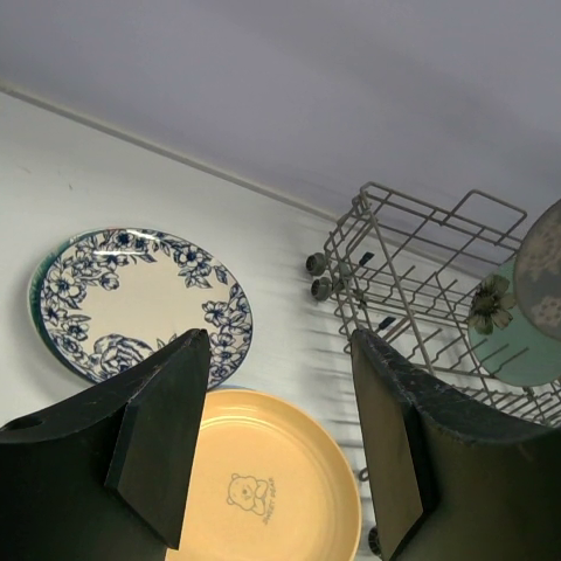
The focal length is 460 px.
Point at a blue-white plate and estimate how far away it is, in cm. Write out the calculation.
Pixel: (142, 298)
Edges: (29, 301), (251, 310)
Size in pixels = sqrt((251 - 29)^2 + (310 - 301)^2) = 222 px
Real size ≈ 21.5 cm
Depth = focal length * real size / size in pixels = 460 * 21.5 / 222 = 44.5 cm
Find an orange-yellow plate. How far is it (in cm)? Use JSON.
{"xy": [270, 480], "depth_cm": 41.0}
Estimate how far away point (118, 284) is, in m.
0.472
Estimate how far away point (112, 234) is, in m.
0.488
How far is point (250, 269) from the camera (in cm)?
61.7
